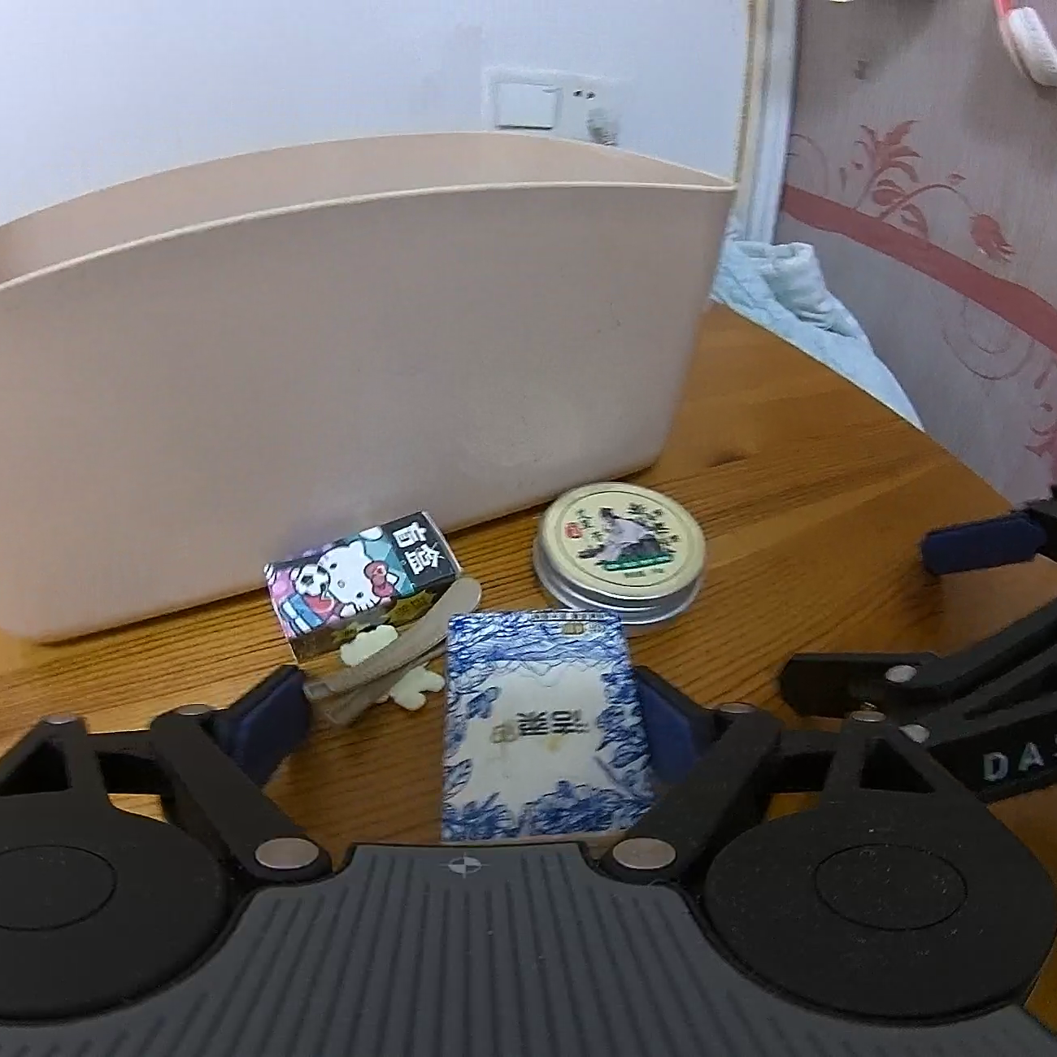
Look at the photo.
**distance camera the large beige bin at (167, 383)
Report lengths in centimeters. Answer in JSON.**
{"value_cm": 12.1}

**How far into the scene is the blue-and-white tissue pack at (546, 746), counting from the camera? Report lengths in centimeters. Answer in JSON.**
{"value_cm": 12.3}

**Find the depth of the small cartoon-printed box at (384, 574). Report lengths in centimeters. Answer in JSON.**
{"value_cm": 16.4}

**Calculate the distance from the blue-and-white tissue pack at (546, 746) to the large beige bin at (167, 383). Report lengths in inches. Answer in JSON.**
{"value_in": 4.5}

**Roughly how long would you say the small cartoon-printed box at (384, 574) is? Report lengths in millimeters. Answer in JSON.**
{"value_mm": 51}

